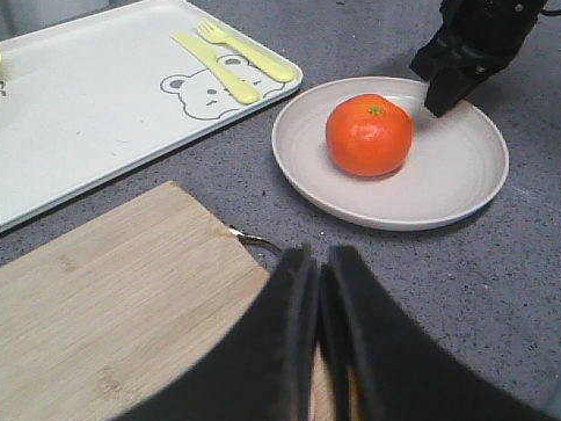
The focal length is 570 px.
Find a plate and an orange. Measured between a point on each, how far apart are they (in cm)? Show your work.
Plate: pixel (452, 172), depth ≈ 48.6 cm
Orange: pixel (368, 128), depth ≈ 44.6 cm
Offset across the image ≈ 8.4 cm
Depth offset = 48.6 - 44.6 = 4.0 cm
Distance = √(offset across the image² + depth offset²) = √(8.4² + 4.0²) = 9.3 cm
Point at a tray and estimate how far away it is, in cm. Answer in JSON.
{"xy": [94, 95], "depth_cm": 55.5}
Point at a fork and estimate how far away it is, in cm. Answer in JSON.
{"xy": [279, 72], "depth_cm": 59.2}
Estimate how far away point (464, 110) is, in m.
0.524
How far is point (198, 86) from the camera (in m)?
0.574
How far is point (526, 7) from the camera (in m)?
0.433
